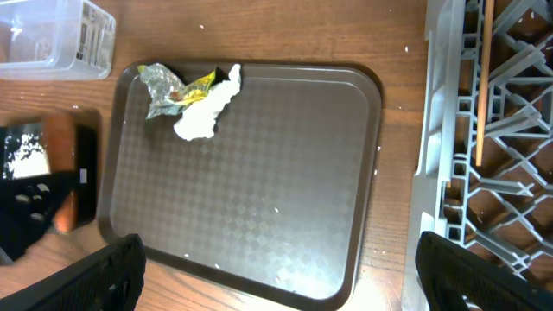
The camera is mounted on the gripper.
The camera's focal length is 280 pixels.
Input: How far ahead of your fingertips is the silver foil at 164,83, counting only the way the gripper faces?
Output: 35.0 cm forward.
Input: Which side of the fingers is the silver foil at 164,83 on, and how far over?
Output: Should be 16.5 cm to the left.
